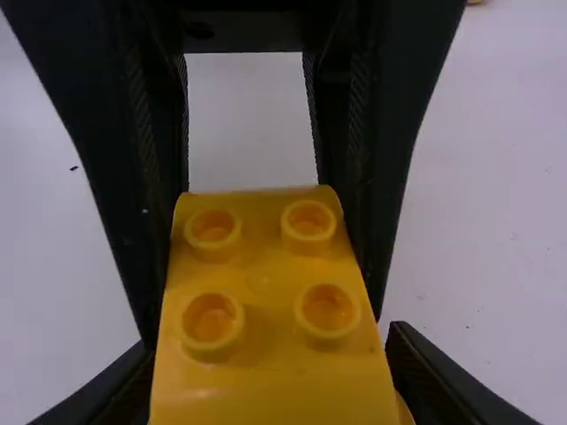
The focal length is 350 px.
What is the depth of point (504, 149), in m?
0.187
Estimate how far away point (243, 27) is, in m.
0.094
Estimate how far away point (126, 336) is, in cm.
11.0
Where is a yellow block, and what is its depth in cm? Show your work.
Position in the image: (270, 340)
Edge pixels: (163, 305), (369, 305)
Apparent span = 369 − 163 = 206 px
True span ≈ 3.5 cm
Depth = focal length × true span / apparent span = 350 × 3.5 / 206 = 5.9 cm
